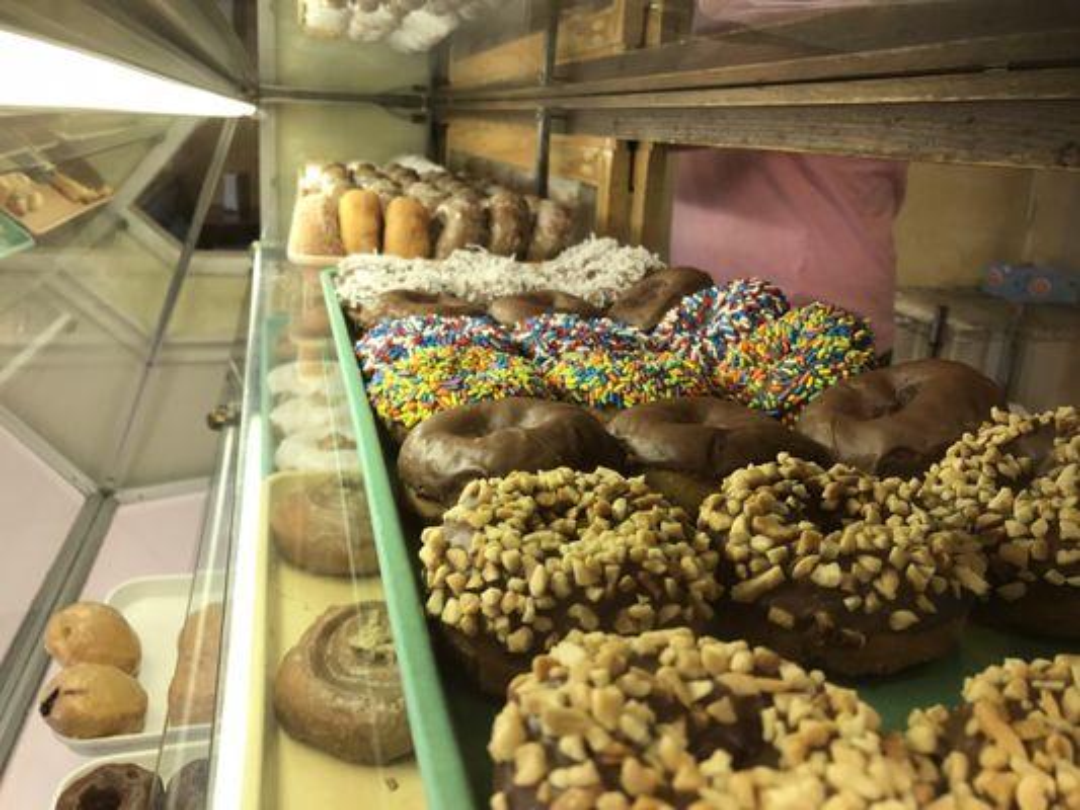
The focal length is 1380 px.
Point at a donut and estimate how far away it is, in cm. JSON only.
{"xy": [560, 565], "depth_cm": 48.4}
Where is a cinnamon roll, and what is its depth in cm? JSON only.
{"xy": [345, 687], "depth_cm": 64.6}
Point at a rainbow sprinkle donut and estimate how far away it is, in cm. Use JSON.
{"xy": [448, 383], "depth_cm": 64.8}
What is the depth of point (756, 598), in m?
0.490
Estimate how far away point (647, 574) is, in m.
0.484
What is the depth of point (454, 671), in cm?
48.9
